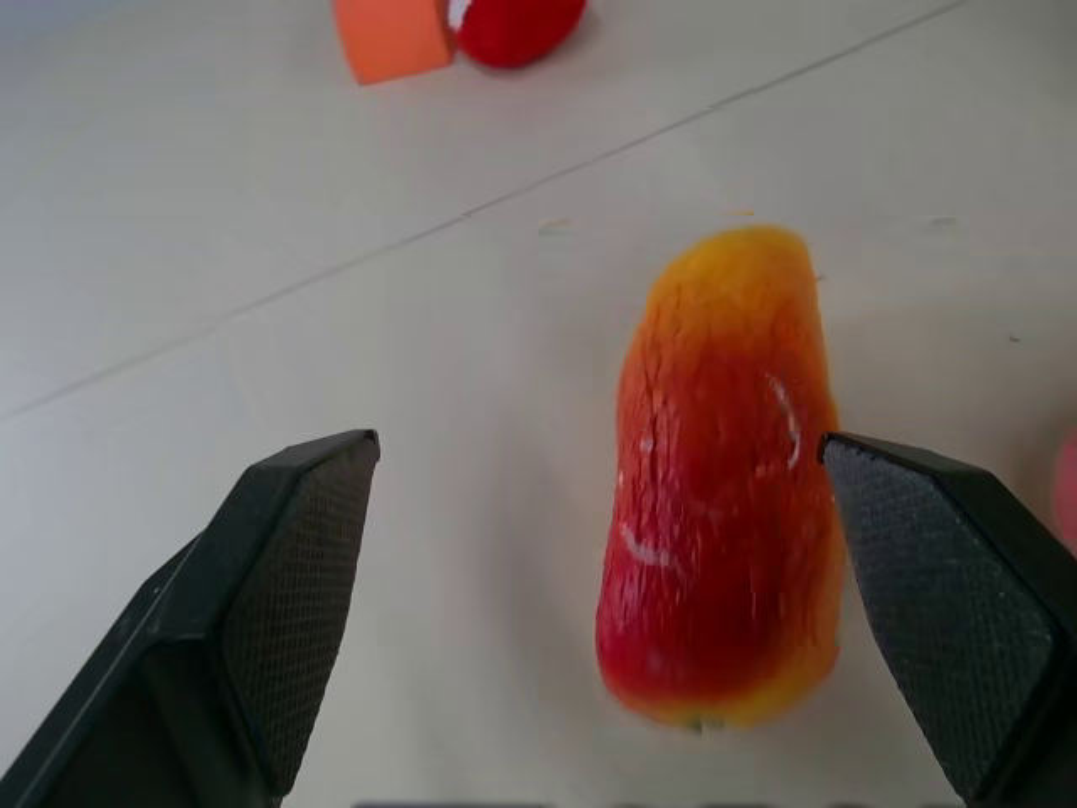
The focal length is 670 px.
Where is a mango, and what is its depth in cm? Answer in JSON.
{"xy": [729, 490], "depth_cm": 12.0}
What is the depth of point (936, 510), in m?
0.074
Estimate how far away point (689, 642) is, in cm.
11.4
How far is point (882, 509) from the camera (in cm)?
8.6
